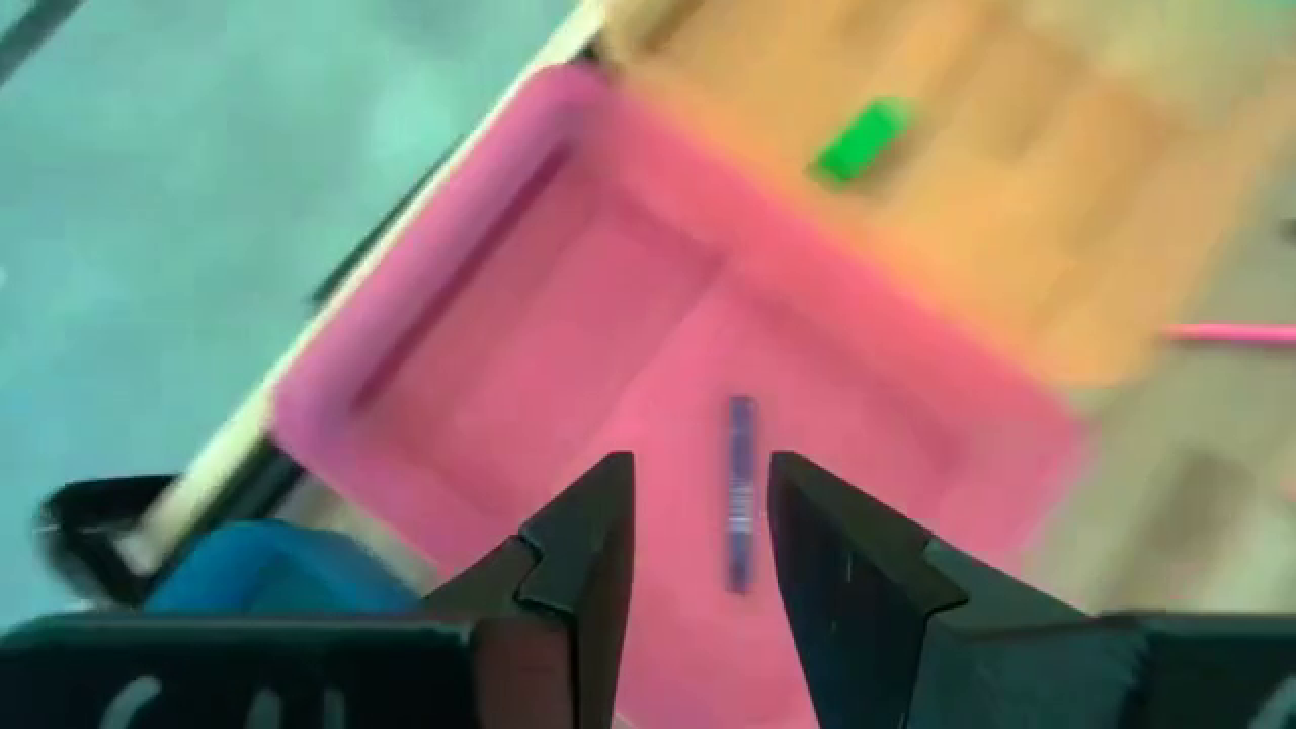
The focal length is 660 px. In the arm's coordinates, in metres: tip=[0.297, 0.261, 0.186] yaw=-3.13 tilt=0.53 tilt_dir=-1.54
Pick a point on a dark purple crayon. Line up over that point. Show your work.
Dark purple crayon: at (740, 515)
Where the gripper would land: (681, 488)
Error right in the image ≈ 0.027 m
Error up in the image ≈ -0.011 m
Image right, in the arm's axes = (cos(yaw), sin(yaw)) = (cos(-3.13), sin(-3.13)) = (-1.000, -0.012)
Image up, in the arm's axes = (-sin(yaw), cos(yaw)) = (0.012, -1.000)
Move = error right × image right + error up × image up = 0.027 × (-1.000, -0.012) + (-0.011) × (0.012, -1.000) = (-0.027, 0.011) m
New position = tip + move = (0.297, 0.261) + (-0.027, 0.011) = (0.270, 0.272) m
Distance to move = √((-0.027)² + 0.011²) = 0.029 m
Lined up before moving (within 0.02 m)? 0.029 ≥ 0.02, so no
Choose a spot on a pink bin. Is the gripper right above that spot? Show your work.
Pink bin: at (406, 345)
Where the gripper would land: (681, 488)
Error right in the image ≈ -0.127 m
Error up in the image ≈ 0.066 m
Image right, in the arm's axes = (cos(yaw), sin(yaw)) = (cos(-3.13), sin(-3.13)) = (-1.000, -0.012)
Image up, in the arm's axes = (-sin(yaw), cos(yaw)) = (0.012, -1.000)
Move = error right × image right + error up × image up = -0.127 × (-1.000, -0.012) + 0.066 × (0.012, -1.000) = (0.128, -0.064) m
New position = tip + move = (0.297, 0.261) + (0.128, -0.064) = (0.425, 0.197) m
Distance to move = √(0.128² + (-0.064)²) = 0.143 m
Lined up (within 0.02 m)? 0.143 ≥ 0.02, so no
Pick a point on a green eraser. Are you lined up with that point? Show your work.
Green eraser: at (861, 142)
Where the gripper would land: (681, 488)
Error right in the image ≈ 0.087 m
Error up in the image ≈ 0.162 m
Image right, in the arm's axes = (cos(yaw), sin(yaw)) = (cos(-3.13), sin(-3.13)) = (-1.000, -0.012)
Image up, in the arm's axes = (-sin(yaw), cos(yaw)) = (0.012, -1.000)
Move = error right × image right + error up × image up = 0.087 × (-1.000, -0.012) + 0.162 × (0.012, -1.000) = (-0.085, -0.163) m
New position = tip + move = (0.297, 0.261) + (-0.085, -0.163) = (0.212, 0.098) m
Distance to move = √((-0.085)² + (-0.163)²) = 0.184 m
Lined up (within 0.02 m)? 0.184 ≥ 0.02, so no
